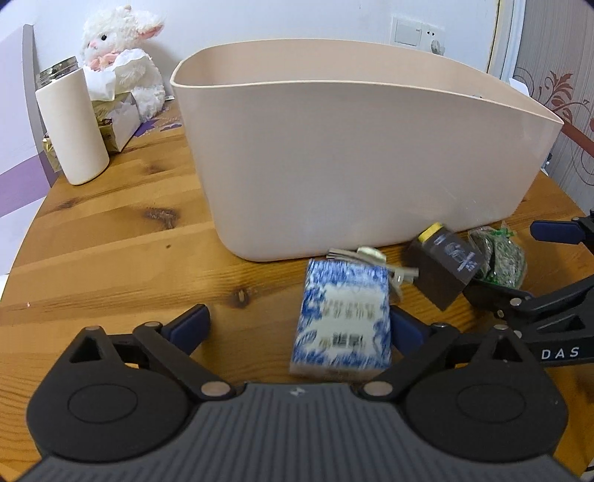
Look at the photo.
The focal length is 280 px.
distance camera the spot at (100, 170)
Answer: 27.3 cm.
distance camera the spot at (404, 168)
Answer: 13.0 cm.
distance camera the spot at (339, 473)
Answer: 3.5 cm.
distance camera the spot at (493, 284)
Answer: 14.0 cm.
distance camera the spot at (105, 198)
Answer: 24.0 cm.
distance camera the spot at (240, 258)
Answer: 18.9 cm.
